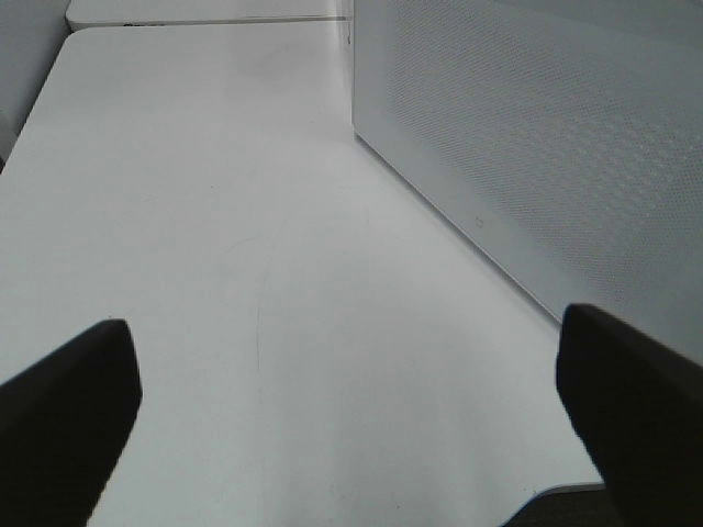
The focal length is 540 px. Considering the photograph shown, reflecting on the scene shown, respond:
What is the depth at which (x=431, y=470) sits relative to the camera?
0.34 meters

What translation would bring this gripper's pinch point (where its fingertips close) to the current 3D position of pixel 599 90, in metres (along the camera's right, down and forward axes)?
(0.131, -0.110, 0.166)

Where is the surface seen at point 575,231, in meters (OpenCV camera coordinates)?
(0.142, -0.005, 0.344)

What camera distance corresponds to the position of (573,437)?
357 millimetres

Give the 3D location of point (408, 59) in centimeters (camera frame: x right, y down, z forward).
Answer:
(4.5, -13.7, 41.6)

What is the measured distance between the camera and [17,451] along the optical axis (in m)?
0.08

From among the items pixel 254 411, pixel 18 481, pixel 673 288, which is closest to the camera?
pixel 18 481

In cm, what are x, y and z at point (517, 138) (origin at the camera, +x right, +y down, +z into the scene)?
(10.9, -6.5, 35.2)

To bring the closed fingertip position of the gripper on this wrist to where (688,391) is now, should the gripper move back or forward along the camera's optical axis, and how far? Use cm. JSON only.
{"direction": "back", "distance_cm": 3.7}

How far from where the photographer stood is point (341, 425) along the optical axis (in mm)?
360

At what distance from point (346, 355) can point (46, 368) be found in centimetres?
31.1

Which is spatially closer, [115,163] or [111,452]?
[111,452]

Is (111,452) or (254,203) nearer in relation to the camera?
(111,452)

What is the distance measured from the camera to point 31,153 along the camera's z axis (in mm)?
534

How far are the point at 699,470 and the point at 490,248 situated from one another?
35.9 cm

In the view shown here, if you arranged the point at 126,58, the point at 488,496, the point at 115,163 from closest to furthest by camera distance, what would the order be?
1. the point at 488,496
2. the point at 115,163
3. the point at 126,58

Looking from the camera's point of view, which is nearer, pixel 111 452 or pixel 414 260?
pixel 111 452

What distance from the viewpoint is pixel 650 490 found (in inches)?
3.68

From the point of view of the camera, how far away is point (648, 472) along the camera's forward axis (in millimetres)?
94

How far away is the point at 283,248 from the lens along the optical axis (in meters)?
0.46

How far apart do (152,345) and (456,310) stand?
0.23m

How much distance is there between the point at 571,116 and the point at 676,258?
0.09 m

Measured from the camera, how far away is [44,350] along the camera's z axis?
1.297 feet

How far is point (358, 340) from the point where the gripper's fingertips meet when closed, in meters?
0.28

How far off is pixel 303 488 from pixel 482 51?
11.60 inches

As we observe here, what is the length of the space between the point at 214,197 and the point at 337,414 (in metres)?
0.23

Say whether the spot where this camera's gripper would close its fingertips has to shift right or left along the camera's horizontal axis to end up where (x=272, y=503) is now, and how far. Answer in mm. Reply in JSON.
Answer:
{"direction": "left", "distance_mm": 46}
